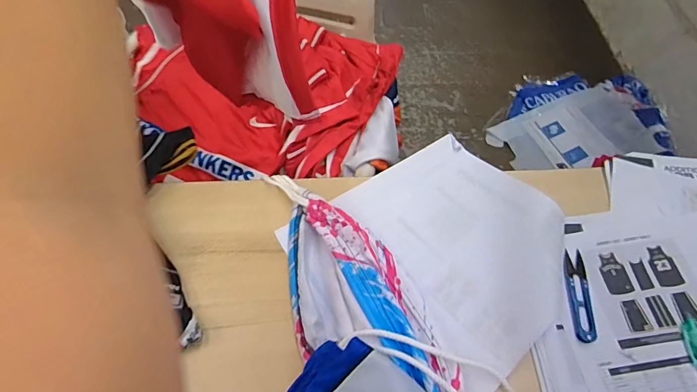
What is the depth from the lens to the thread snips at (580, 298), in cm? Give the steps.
Edge pixels: (567, 250), (583, 343)
Physical size across the view ≈ 10.5 cm
Size in pixels = sqrt((583 - 567)^2 + (343 - 250)^2) = 94 px
Focal length ≈ 400 px
Depth = focal length * physical size / size in pixels = 400 * 10.5 / 94 = 44.7 cm
